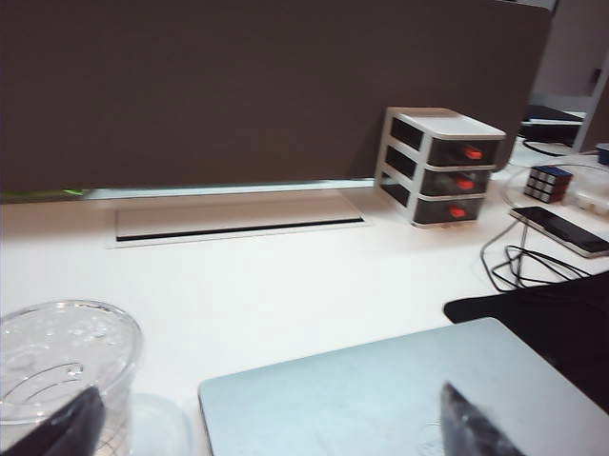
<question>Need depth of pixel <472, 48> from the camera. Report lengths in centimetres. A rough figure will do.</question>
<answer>76 centimetres</answer>
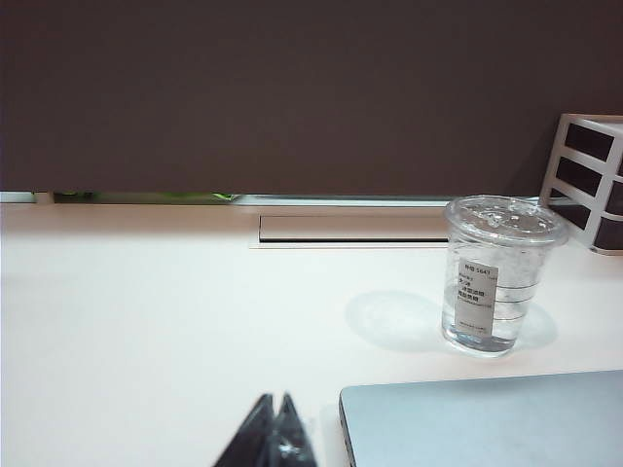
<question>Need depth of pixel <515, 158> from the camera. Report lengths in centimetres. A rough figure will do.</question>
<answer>69 centimetres</answer>
